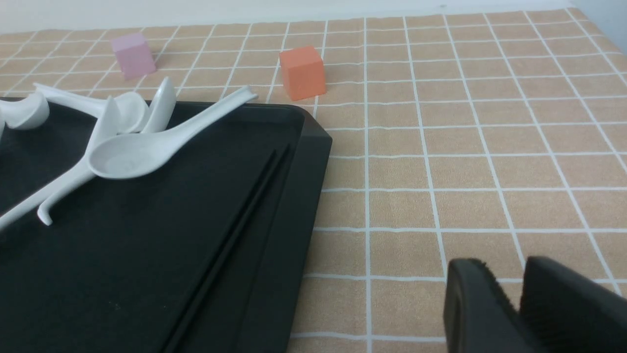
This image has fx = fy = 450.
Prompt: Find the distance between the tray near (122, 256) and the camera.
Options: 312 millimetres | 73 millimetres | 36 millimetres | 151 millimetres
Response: 312 millimetres

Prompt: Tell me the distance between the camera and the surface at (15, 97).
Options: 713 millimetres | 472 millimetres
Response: 472 millimetres

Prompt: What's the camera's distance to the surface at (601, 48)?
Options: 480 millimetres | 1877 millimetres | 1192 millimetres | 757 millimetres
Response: 480 millimetres

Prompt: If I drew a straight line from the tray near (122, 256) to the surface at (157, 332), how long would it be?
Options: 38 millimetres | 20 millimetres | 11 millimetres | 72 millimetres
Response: 72 millimetres

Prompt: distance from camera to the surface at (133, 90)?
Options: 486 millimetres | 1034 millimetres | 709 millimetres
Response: 486 millimetres

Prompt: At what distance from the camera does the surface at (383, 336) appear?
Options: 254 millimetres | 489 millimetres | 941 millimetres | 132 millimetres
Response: 254 millimetres

